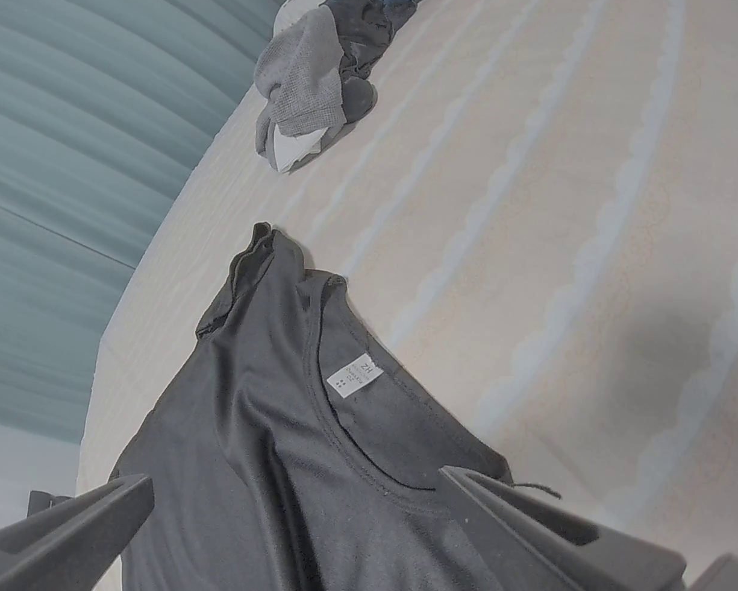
- Which is farther from the spot the photo was taken from, the surface at (x=226, y=491) or the surface at (x=81, y=216)? Reply in plain English.
- The surface at (x=81, y=216), by depth.
- What's the as-the-crow-flies distance from the surface at (x=52, y=546) to the surface at (x=226, y=491)? No need to be exact. Reply in plain English.
- About 9 in, straight-line.
- distance camera the surface at (x=217, y=468)
No need to be exact. Reply in plain English.
- The depth is 9 in.
- What is the distance between the camera and the surface at (x=143, y=377)? No need to be exact. Reply in plain English.
- It's 19 in away.
- Could you check which is nearer to the camera, the surface at (x=420, y=208) or the surface at (x=72, y=216)? Reply in plain English.
- The surface at (x=420, y=208) is in front.
